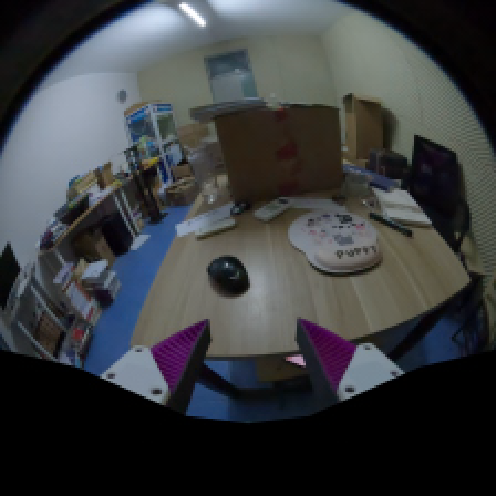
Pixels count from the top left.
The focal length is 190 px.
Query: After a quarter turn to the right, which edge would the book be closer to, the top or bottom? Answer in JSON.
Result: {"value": "bottom"}
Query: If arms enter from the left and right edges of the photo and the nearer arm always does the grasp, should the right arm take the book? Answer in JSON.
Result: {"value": "yes"}
